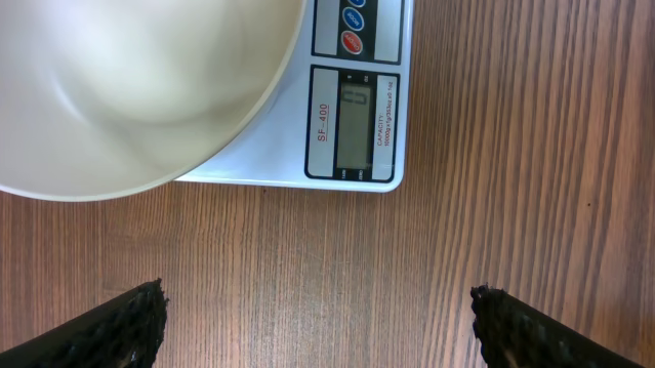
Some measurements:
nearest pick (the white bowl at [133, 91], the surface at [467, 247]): white bowl at [133, 91]
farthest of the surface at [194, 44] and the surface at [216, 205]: surface at [216, 205]
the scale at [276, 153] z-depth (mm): 199
